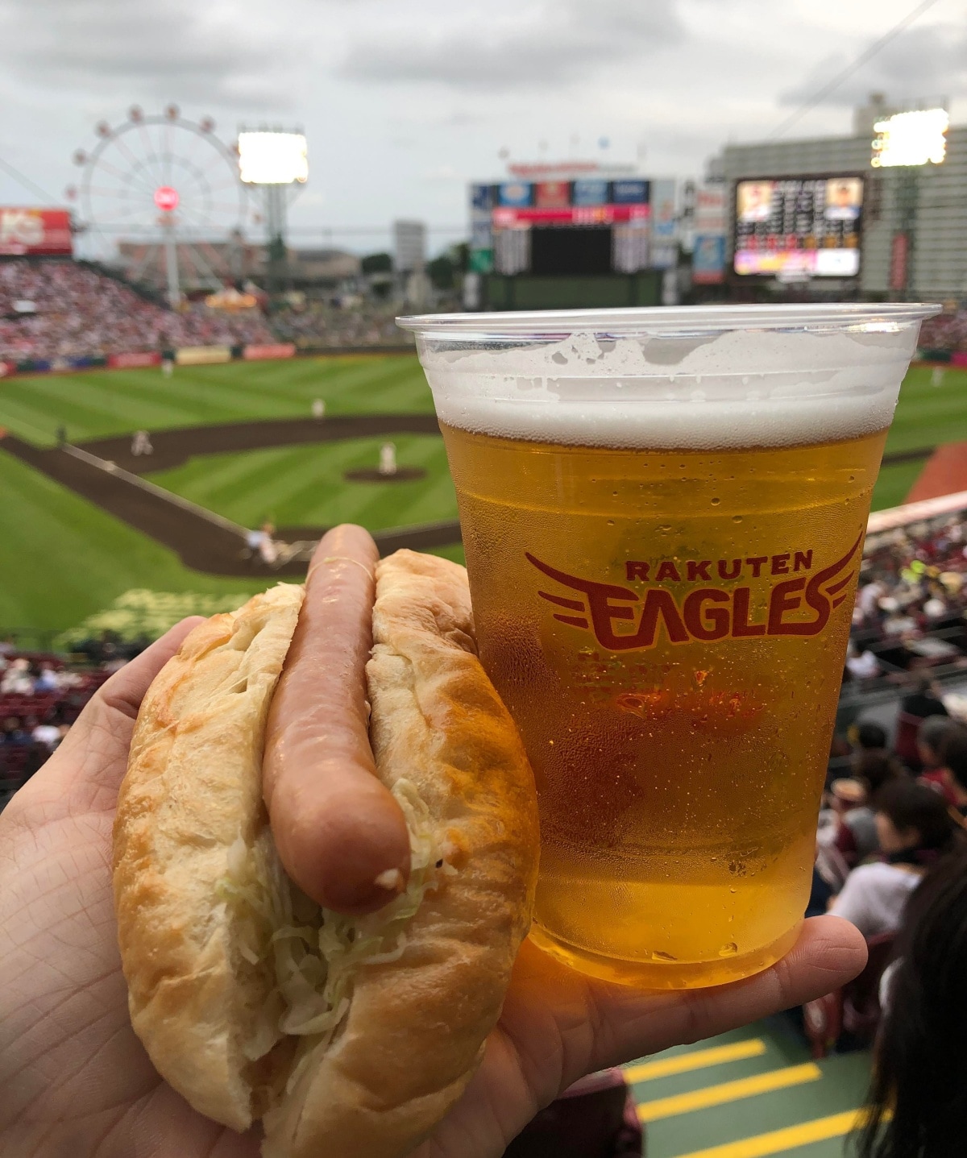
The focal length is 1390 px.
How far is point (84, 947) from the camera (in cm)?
32.6
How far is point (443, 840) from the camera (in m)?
0.286
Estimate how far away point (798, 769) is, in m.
0.302
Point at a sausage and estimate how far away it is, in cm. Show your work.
Position in the image: (333, 744)
Endpoints: (329, 532), (339, 911)
Size in the image = sqrt((339 - 329)^2 + (911 - 532)^2) = 379 px
True size ≈ 7.6 cm
Depth = focal length * true size / size in the image = 1390 * 7.6 / 379 = 27.9 cm
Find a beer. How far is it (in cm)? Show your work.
Position in the image: (670, 601)
Endpoints: (666, 314), (675, 985)
Size in the image = sqrt((675 - 666)^2 + (985 - 314)^2) = 671 px
True size ≈ 14.1 cm
Depth = focal length * true size / size in the image = 1390 * 14.1 / 671 = 29.2 cm
